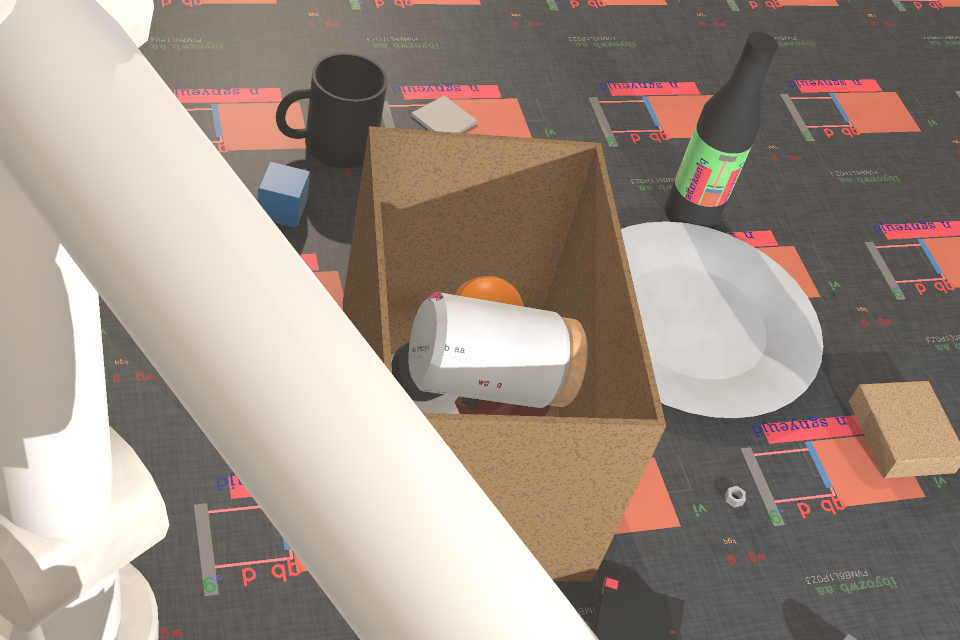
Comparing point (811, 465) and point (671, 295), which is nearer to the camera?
point (811, 465)

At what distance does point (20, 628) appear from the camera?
0.844 metres

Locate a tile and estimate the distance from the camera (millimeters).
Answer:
[444, 116], 1452 millimeters

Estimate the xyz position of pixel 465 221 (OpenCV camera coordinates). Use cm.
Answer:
(-1.3, -8.8, 118.1)

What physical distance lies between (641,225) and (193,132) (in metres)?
0.886

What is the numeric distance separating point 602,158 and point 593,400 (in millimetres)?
205

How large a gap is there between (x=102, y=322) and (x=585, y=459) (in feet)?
1.592

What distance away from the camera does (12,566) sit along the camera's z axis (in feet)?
2.602

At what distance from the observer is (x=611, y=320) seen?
106.1 cm

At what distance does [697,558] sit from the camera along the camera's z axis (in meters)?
1.135

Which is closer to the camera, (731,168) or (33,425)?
(33,425)

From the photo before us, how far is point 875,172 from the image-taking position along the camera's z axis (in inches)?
60.30

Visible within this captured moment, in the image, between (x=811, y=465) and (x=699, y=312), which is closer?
(x=811, y=465)

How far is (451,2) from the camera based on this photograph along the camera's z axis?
1.602m

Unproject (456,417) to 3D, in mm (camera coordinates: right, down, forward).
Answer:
(-16, 67, 910)

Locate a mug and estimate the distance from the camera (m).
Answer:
(336, 116), 1.325 m

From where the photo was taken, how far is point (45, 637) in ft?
2.963

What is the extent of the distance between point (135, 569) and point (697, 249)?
671 mm

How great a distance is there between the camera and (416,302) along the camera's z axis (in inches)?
49.53
